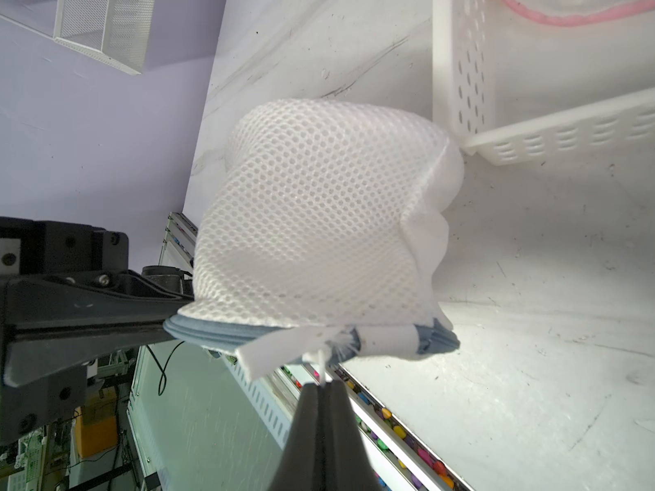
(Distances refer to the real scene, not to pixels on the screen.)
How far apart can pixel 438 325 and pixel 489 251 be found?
13.3 cm

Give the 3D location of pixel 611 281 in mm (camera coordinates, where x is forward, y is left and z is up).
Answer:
(176, -176, -21)

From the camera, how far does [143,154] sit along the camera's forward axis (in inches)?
22.82

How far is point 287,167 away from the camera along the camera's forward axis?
5.32 inches

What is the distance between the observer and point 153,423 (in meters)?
0.662

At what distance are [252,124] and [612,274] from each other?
23.1 centimetres

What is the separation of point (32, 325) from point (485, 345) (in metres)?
0.279

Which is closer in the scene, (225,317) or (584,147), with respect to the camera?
(225,317)

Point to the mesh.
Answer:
(316, 213)

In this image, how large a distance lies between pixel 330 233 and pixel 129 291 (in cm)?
13.3

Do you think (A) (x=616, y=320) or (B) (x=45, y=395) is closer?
(B) (x=45, y=395)

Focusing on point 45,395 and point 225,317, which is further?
point 45,395

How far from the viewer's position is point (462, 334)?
0.756 feet

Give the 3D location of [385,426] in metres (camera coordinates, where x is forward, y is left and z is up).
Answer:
(0.281, -0.058, -0.169)

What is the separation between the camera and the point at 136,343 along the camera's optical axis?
13.7cm

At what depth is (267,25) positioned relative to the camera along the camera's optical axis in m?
0.435

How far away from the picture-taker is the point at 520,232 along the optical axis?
0.207 m

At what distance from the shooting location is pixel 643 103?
114 mm
